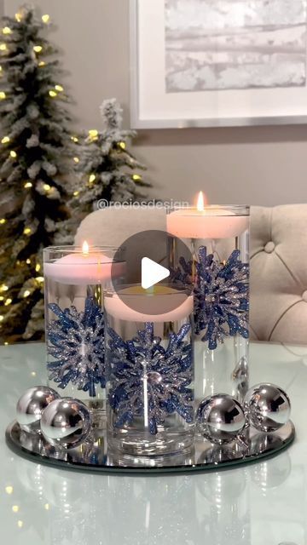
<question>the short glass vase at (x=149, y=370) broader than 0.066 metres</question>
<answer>yes</answer>
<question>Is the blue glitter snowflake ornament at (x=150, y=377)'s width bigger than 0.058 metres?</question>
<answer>yes</answer>
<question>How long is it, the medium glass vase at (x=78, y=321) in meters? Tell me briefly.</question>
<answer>Estimated 0.198 metres.</answer>
